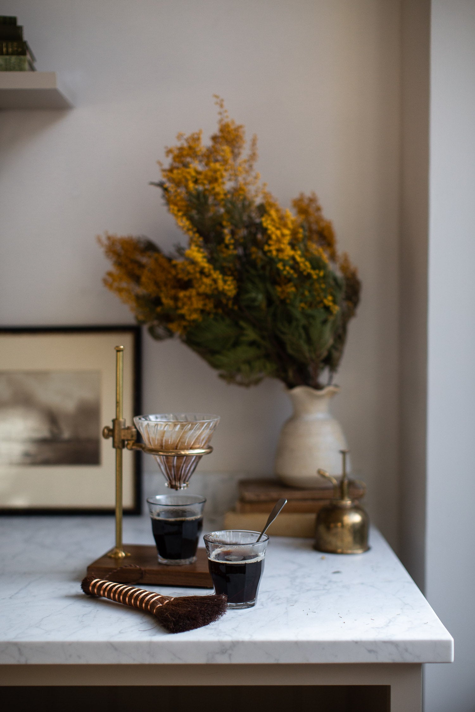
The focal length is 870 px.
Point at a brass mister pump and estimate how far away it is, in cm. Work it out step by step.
Location: (342, 520)
Edges: (339, 451), (342, 553)
Size in pixels = sqrt((342 - 339)**2 + (553 - 451)**2) = 102 px
Actual size ~ 15.1 cm
Depth = focal length * actual size / size in pixels = 870 * 15.1 / 102 = 128.8 cm
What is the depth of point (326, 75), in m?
1.502
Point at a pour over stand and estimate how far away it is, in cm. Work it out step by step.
Location: (143, 551)
Edges: (115, 348), (160, 583)
Size in pixels = sqrt((160 - 115)**2 + (583 - 348)**2) = 239 px
Actual size ~ 32.2 cm
Depth = focal length * actual size / size in pixels = 870 * 32.2 / 239 = 117.2 cm
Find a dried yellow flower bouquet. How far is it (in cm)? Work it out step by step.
Location: (239, 268)
Edges: (160, 164), (329, 377)
Size in pixels = sqrt((329 - 160)**2 + (377 - 164)**2) = 272 px
Actual size ~ 42.0 cm
Depth = focal length * actual size / size in pixels = 870 * 42.0 / 272 = 134.3 cm
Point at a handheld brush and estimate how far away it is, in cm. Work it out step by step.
Location: (159, 604)
Edges: (82, 585), (220, 616)
Size in pixels = sqrt((220 - 82)**2 + (616 - 585)**2) = 141 px
Actual size ~ 16.9 cm
Depth = focal length * actual size / size in pixels = 870 * 16.9 / 141 = 104.3 cm
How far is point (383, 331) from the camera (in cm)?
150.4
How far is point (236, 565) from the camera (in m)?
1.059
